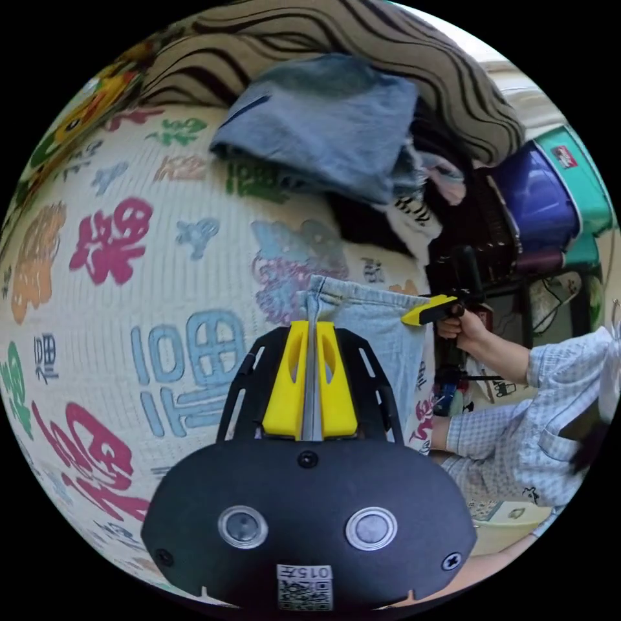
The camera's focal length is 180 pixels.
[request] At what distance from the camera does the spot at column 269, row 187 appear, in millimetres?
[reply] 217mm
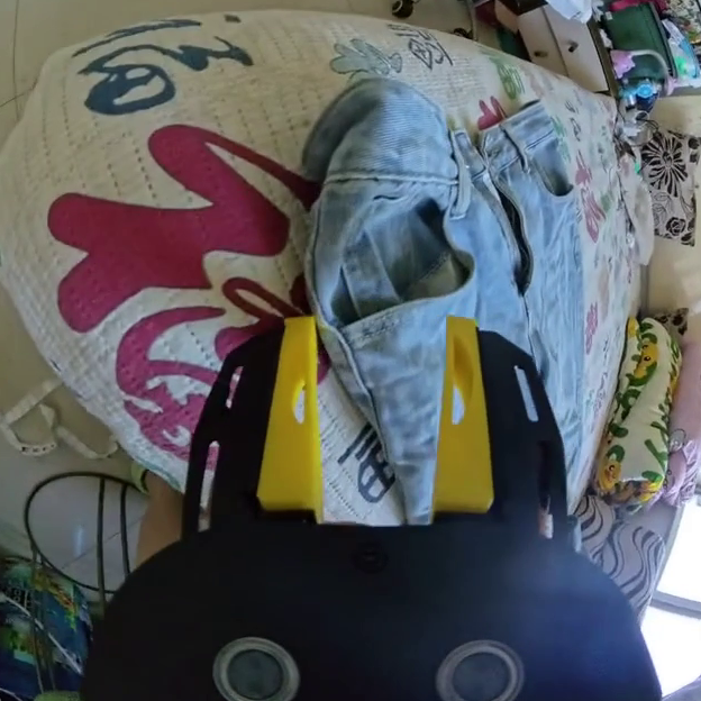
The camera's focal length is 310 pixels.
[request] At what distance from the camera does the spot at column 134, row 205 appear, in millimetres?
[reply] 100mm
